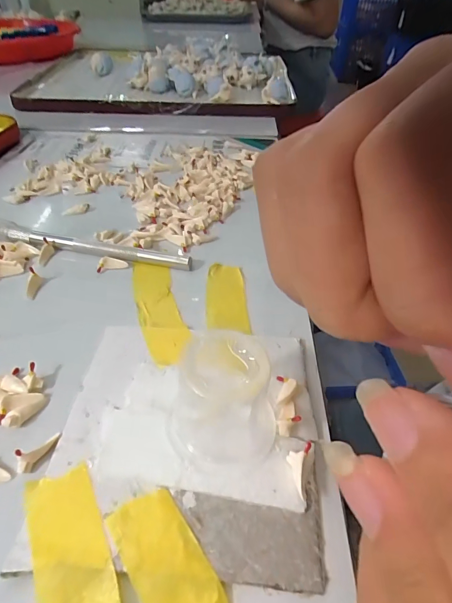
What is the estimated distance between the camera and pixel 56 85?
438mm

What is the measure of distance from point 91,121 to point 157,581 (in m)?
0.398

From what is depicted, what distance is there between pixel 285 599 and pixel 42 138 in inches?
15.10

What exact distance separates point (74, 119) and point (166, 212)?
22.1 cm

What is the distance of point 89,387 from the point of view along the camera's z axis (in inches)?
6.11

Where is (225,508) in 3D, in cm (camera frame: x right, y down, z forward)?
(0.0, 6.5, 12.4)

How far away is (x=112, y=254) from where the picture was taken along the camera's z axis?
215 millimetres

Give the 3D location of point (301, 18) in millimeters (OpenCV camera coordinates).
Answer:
(216, -812, 1064)

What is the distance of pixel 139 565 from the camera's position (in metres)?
0.111

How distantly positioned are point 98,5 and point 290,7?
53.7 cm

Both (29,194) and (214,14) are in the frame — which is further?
(214,14)

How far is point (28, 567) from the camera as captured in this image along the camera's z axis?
111 mm

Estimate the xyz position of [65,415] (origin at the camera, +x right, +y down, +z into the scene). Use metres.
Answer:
(-0.061, 0.043, 0.147)

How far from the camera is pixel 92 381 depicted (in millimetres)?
158

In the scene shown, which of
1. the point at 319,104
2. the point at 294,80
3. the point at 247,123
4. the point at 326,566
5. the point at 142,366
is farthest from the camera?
the point at 319,104

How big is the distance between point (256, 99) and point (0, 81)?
35.9 centimetres

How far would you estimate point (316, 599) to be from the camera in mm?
110

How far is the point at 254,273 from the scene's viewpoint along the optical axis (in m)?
0.208

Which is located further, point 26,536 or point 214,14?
point 214,14

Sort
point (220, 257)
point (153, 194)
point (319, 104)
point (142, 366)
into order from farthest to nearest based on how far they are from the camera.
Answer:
point (319, 104) > point (153, 194) > point (220, 257) > point (142, 366)

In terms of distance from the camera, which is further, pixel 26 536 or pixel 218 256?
pixel 218 256

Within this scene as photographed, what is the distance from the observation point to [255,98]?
436mm

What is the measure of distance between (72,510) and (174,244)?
5.73 inches
